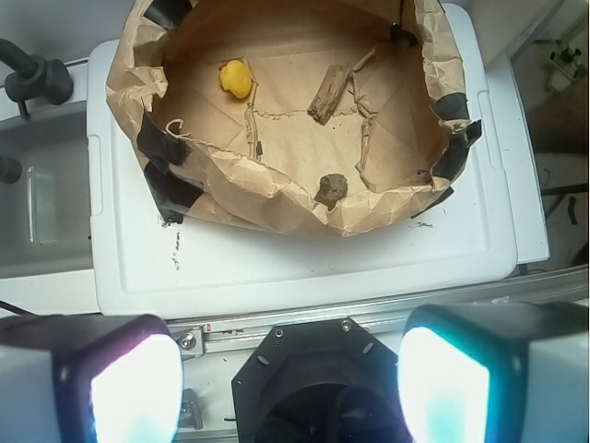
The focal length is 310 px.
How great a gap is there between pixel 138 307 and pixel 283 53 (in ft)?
0.96

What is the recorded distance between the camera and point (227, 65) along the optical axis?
0.942 feet

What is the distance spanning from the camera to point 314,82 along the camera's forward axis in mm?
305

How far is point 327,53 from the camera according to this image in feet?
1.00

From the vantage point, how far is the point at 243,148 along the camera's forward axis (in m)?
0.30

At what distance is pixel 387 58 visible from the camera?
300mm

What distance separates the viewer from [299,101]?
0.30 m

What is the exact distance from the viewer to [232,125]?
0.986 ft

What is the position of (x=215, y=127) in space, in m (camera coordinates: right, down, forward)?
(-0.065, -0.097, 0.300)

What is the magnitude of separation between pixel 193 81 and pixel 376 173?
20.7 cm

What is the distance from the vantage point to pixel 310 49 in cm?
30.8

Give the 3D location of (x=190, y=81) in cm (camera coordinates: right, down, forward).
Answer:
(-9.2, -14.8, 30.7)

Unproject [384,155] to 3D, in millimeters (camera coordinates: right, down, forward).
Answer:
(102, -68, 293)

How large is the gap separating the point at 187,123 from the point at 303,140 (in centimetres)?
11.7

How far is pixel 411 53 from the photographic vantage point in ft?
0.93
